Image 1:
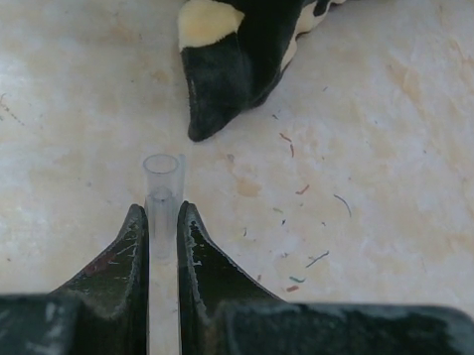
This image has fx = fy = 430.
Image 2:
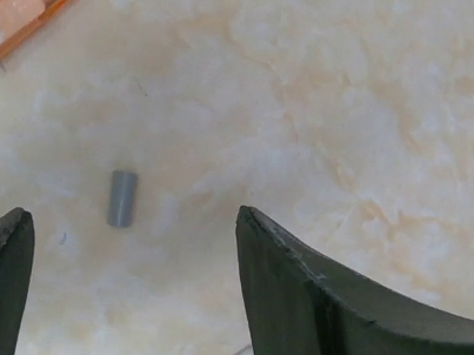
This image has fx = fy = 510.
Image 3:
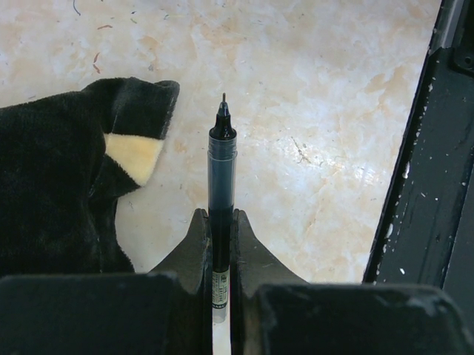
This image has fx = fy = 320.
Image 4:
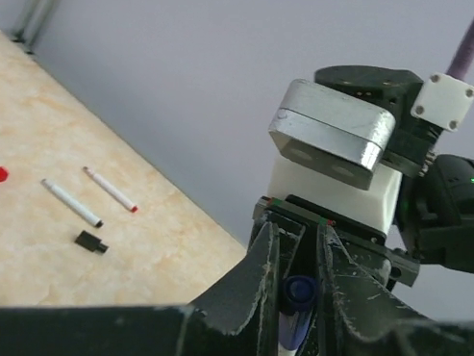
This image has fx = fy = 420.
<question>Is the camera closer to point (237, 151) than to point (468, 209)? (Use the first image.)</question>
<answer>Yes</answer>
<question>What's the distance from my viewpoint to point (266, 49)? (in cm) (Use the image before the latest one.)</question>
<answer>33.2 cm</answer>
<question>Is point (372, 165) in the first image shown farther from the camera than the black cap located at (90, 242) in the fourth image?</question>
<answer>No</answer>
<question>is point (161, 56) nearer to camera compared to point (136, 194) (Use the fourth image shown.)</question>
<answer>No</answer>
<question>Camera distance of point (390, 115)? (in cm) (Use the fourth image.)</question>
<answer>14.4 cm</answer>
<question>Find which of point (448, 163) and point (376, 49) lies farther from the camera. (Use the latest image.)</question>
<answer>Point (376, 49)</answer>
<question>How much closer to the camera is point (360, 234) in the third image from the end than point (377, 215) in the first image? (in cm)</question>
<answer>5.2 cm</answer>
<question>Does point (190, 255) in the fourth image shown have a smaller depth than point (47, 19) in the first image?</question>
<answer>No</answer>
